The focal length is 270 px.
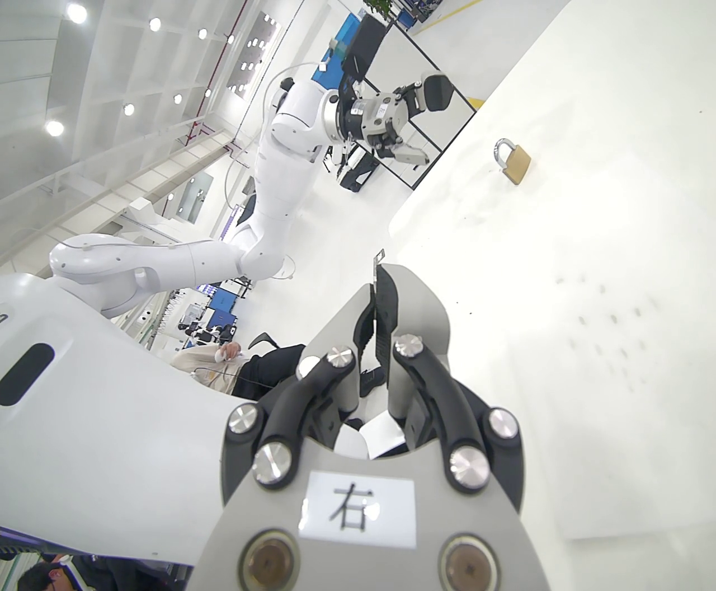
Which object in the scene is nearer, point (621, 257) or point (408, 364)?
point (408, 364)

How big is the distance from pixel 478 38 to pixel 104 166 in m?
5.329

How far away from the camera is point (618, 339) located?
0.208 metres

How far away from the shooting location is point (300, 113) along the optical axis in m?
0.407

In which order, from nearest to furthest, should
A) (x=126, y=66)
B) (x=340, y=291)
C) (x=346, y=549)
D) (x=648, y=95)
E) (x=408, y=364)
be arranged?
(x=346, y=549) → (x=408, y=364) → (x=648, y=95) → (x=340, y=291) → (x=126, y=66)

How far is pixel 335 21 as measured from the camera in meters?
4.734

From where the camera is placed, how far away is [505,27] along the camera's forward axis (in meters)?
2.276

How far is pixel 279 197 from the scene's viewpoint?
1.589 feet

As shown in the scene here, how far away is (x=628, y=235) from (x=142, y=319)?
19.297 ft

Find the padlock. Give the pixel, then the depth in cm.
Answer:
(514, 158), 37.4 cm

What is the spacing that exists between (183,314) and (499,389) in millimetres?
5421

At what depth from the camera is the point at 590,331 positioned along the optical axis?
8.96 inches

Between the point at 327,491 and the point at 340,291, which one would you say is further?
the point at 340,291

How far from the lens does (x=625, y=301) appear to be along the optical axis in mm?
215

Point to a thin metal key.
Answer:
(378, 257)

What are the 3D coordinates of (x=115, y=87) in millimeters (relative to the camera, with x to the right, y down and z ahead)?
(-3373, -2639, 3267)

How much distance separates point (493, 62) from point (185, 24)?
4667 mm

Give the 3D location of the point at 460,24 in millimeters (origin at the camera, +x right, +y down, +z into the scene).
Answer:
(1251, -3366, 3321)

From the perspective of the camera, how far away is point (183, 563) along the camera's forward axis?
0.922ft
